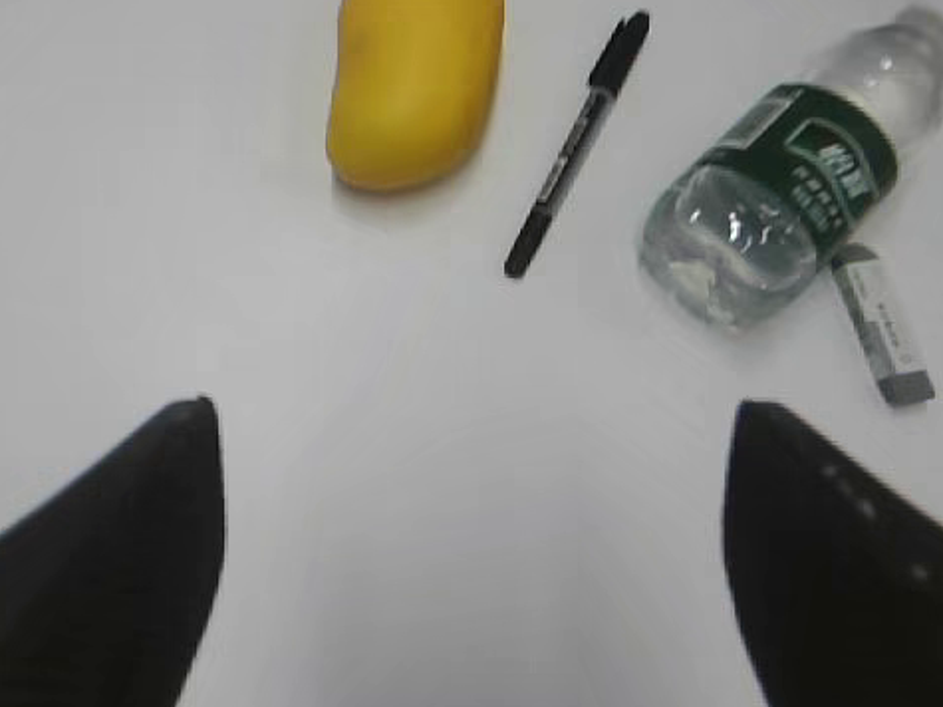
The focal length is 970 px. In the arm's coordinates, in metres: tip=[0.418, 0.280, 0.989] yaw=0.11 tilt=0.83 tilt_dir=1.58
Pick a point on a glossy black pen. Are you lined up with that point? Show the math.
Glossy black pen: at (612, 70)
Spot straight below the gripper: (385, 605)
Gap right in the image ≈ 0.086 m
Gap up in the image ≈ 0.208 m
Image right, in the arm's axes = (cos(yaw), sin(yaw)) = (cos(0.11), sin(0.11)) = (0.994, 0.110)
Image up, in the arm's axes = (-sin(yaw), cos(yaw)) = (-0.110, 0.994)
Move = gap right * image right + gap up * image up = 0.086 * (0.994, 0.110) + 0.208 * (-0.110, 0.994) = (0.063, 0.216) m
Goal = tip + move = (0.418, 0.280) + (0.063, 0.216) = (0.481, 0.496) m
Length of the move = sqrt(0.063^2 + 0.216^2) = 0.225 m
Lined up (within 0.02 m)? 0.225 >= 0.02, so no
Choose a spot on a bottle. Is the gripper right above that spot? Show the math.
Bottle: at (749, 225)
Spot straight below the gripper: (385, 605)
Gap right in the image ≈ 0.117 m
Gap up in the image ≈ 0.119 m
Image right, in the arm's axes = (cos(yaw), sin(yaw)) = (cos(0.11), sin(0.11)) = (0.994, 0.110)
Image up, in the arm's axes = (-sin(yaw), cos(yaw)) = (-0.110, 0.994)
Move = gap right * image right + gap up * image up = 0.117 * (0.994, 0.110) + 0.119 * (-0.110, 0.994) = (0.103, 0.131) m
Goal = tip + move = (0.418, 0.280) + (0.103, 0.131) = (0.521, 0.411) m
Length of the move = sqrt(0.103^2 + 0.131^2) = 0.167 m
Lined up (within 0.02 m)? 0.167 >= 0.02, so no
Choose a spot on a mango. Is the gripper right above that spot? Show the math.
Mango: at (421, 10)
Spot straight below the gripper: (385, 605)
Gap right in the image ≈ 0.003 m
Gap up in the image ≈ 0.201 m
Image right, in the arm's axes = (cos(yaw), sin(yaw)) = (cos(0.11), sin(0.11)) = (0.994, 0.110)
Image up, in the arm's axes = (-sin(yaw), cos(yaw)) = (-0.110, 0.994)
Move = gap right * image right + gap up * image up = 0.003 * (0.994, 0.110) + 0.201 * (-0.110, 0.994) = (-0.019, 0.200) m
Goal = tip + move = (0.418, 0.280) + (-0.019, 0.200) = (0.399, 0.480) m
Length of the move = sqrt((-0.019)^2 + 0.200^2) = 0.201 m
Lined up (within 0.02 m)? 0.201 >= 0.02, so no
